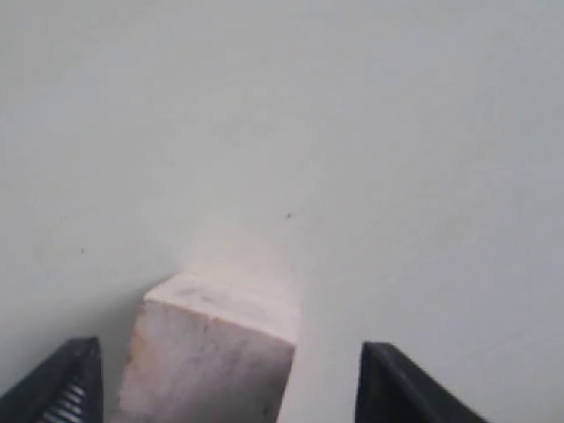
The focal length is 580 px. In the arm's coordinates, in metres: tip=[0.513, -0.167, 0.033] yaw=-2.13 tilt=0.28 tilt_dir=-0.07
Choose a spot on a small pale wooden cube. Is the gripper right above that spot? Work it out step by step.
Small pale wooden cube: at (212, 349)
Where the gripper would land: (242, 366)
Offset right in the image: about -0.007 m
Offset up in the image: about 0.003 m
Image right, in the arm's axes = (cos(yaw), sin(yaw)) = (cos(-2.13), sin(-2.13)) = (-0.531, -0.848)
Image up, in the arm's axes = (-sin(yaw), cos(yaw)) = (0.848, -0.531)
Move = offset right * image right + offset up * image up = -0.007 * (-0.531, -0.848) + 0.003 * (0.848, -0.531) = (0.006, 0.004) m
Goal = tip + move = (0.513, -0.167) + (0.006, 0.004) = (0.519, -0.163) m
Length of the move = sqrt(0.006^2 + 0.004^2) = 0.007 m
Lined up (within 0.02 m)? 0.007 < 0.02, so yes
